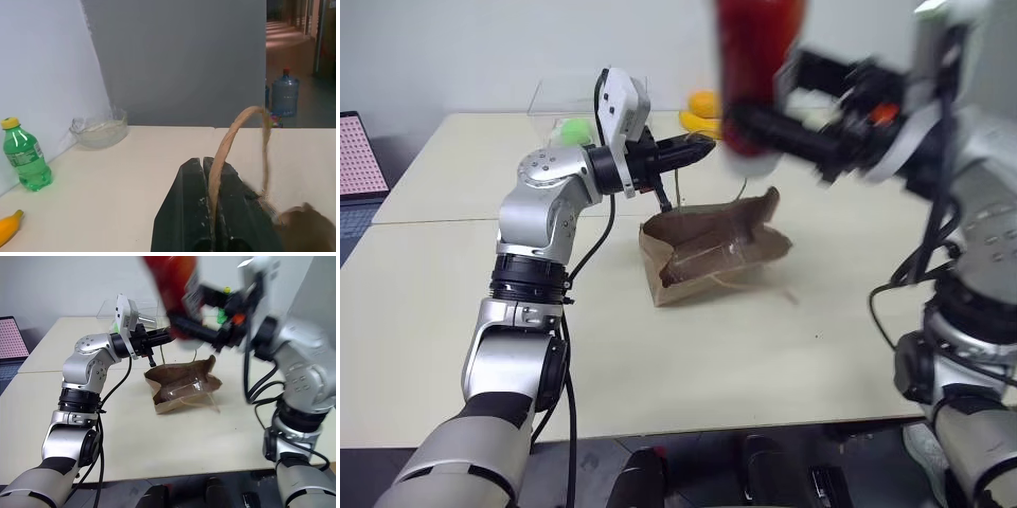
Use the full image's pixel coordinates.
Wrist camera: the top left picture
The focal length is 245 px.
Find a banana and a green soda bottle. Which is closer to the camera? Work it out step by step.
Banana: pixel (0, 231), depth ≈ 39.0 cm
Green soda bottle: pixel (25, 157), depth ≈ 49.2 cm
Depths: 39.0 < 49.2
Answer: banana
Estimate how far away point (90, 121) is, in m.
0.771
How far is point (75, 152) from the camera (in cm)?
67.1
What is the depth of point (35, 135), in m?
0.604
